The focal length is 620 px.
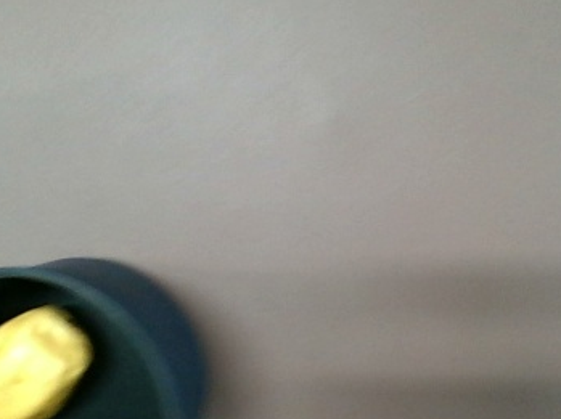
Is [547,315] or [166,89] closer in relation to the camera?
[547,315]

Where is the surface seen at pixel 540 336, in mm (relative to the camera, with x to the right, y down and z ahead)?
(156, 76, 360)

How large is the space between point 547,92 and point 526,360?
157 millimetres

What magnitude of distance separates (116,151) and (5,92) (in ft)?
0.265

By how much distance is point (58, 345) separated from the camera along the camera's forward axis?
0.357 metres

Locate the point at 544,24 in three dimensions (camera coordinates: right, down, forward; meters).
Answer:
(0.147, -0.102, 0.352)

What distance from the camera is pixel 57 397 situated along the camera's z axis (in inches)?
14.25

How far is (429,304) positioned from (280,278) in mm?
92

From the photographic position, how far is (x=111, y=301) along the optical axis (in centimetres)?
32.3

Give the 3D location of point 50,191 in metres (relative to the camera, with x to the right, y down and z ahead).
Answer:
(-0.146, -0.010, 0.404)

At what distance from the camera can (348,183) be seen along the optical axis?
37.4cm

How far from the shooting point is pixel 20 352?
13.93 inches

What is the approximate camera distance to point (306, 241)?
0.379m

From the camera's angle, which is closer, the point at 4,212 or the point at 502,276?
the point at 502,276

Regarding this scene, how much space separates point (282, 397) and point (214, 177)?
14.5cm

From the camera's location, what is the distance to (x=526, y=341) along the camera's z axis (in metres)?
0.362

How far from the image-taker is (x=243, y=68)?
0.380 metres

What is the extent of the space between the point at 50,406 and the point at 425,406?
22.7cm

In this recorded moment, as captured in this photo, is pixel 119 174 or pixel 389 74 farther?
pixel 119 174

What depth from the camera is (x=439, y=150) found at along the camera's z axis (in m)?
0.365

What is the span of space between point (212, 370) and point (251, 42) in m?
0.202
